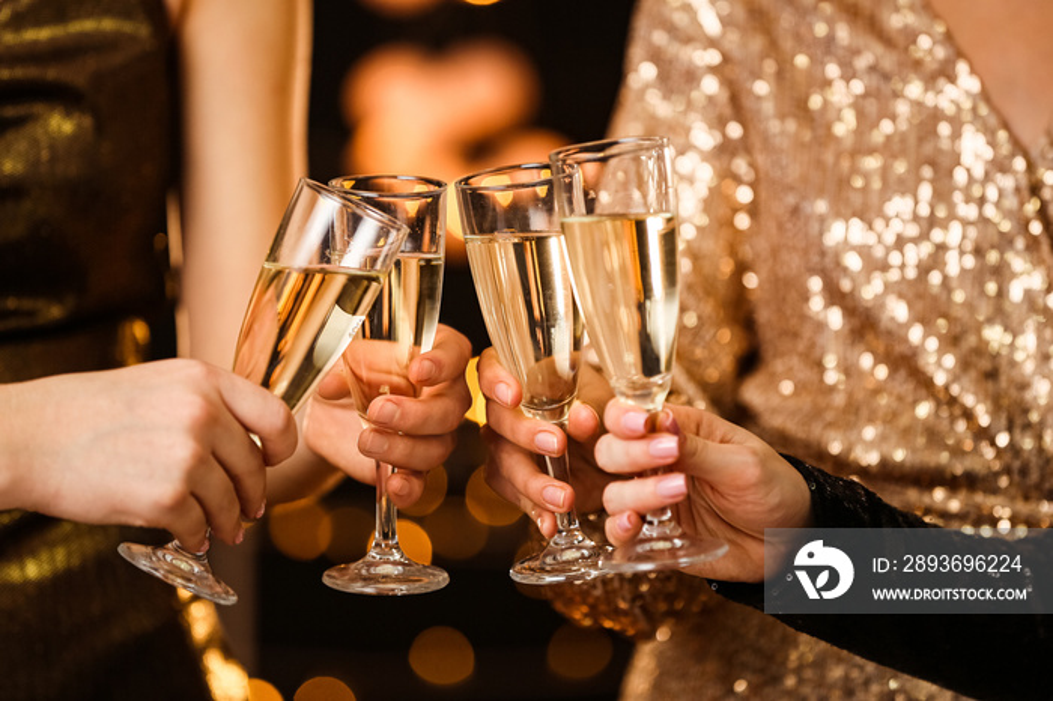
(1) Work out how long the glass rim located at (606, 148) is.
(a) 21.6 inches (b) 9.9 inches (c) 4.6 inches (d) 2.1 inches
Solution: (d) 2.1 inches
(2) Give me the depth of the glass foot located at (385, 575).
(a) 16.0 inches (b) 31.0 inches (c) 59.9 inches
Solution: (b) 31.0 inches
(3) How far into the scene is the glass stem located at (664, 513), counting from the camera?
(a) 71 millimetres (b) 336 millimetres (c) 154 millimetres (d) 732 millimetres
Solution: (d) 732 millimetres
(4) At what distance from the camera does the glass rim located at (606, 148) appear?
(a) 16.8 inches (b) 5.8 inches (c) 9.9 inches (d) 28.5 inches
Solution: (d) 28.5 inches
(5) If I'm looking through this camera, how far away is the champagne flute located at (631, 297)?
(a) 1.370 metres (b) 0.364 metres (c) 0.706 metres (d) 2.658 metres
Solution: (c) 0.706 metres
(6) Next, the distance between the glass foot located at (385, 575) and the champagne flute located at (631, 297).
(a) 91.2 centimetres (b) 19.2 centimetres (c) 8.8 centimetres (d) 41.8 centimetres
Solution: (b) 19.2 centimetres
